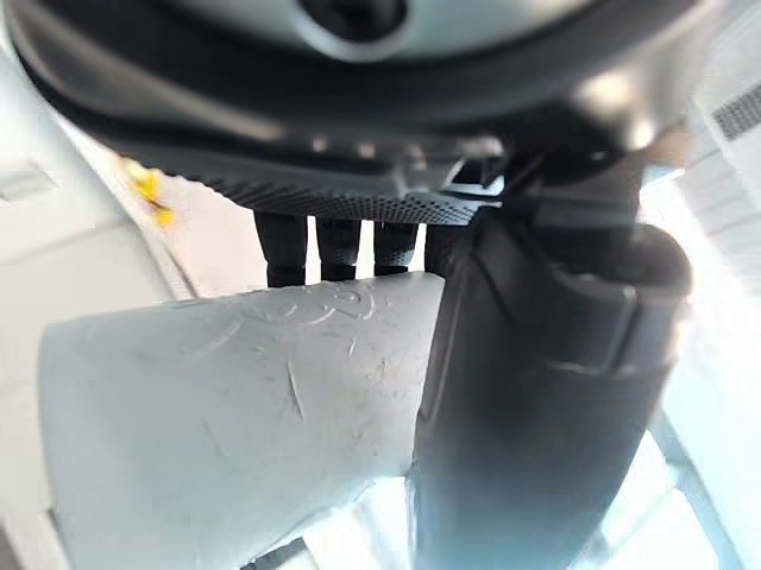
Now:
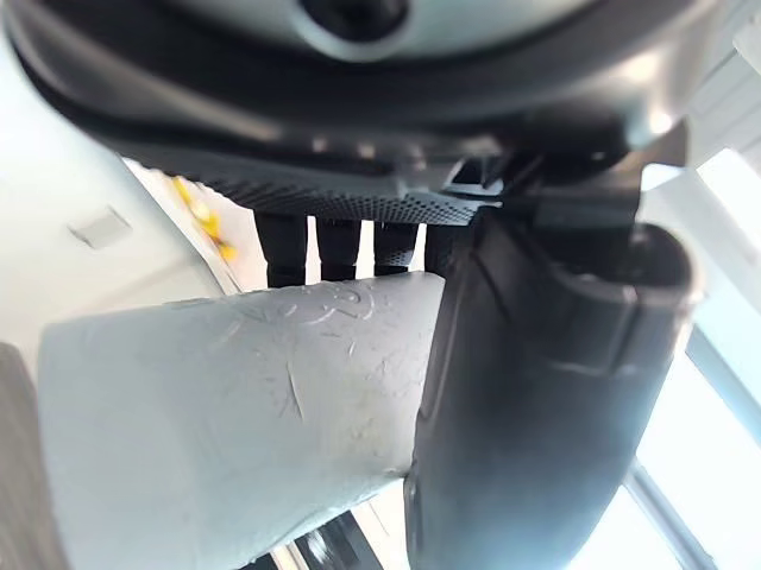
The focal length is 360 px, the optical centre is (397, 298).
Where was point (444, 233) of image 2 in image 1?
on the gripper
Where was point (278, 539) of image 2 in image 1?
on the gripper
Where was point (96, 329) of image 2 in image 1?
on the gripper
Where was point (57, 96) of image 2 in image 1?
on the gripper
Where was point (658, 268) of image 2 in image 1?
on the gripper
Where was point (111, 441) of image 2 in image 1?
out of view
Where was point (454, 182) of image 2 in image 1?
on the gripper
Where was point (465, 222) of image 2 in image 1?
on the gripper
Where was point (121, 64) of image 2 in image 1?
on the gripper
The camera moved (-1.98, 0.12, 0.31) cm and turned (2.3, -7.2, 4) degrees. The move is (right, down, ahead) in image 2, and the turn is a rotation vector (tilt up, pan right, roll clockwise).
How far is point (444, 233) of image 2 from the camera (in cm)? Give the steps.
In image 1: it moves with the camera, so can't triangulate
Depth ≈ 12.5 cm
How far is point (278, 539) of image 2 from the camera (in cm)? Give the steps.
In image 1: it moves with the camera, so can't triangulate
Depth ≈ 8.7 cm
